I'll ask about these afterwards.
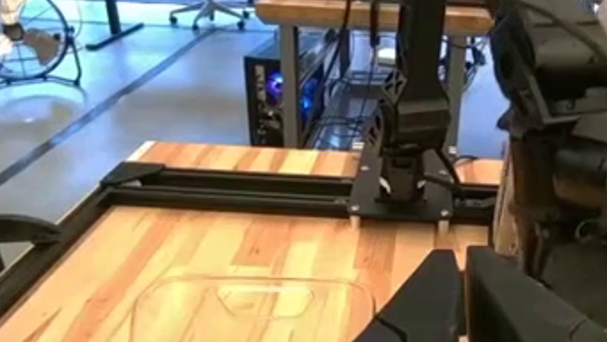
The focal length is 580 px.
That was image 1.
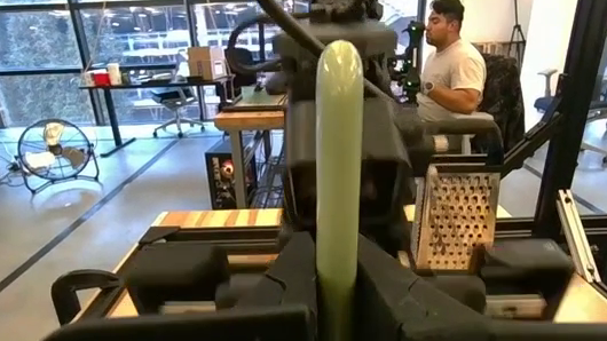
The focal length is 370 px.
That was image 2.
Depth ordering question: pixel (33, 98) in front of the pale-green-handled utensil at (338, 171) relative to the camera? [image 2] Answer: No.
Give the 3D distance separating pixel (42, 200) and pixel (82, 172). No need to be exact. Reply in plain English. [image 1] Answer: Close to 0.3 meters.
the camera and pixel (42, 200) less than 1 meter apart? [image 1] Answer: No.
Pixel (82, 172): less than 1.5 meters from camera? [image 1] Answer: No.
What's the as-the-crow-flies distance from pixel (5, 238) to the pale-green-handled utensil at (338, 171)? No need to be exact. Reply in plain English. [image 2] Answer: Straight line: 3.3 meters.
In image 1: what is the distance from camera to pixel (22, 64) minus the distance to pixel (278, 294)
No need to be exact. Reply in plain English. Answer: About 3.3 meters.
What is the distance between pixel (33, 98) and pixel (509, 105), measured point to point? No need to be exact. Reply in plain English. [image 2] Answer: About 5.3 meters, straight-line.
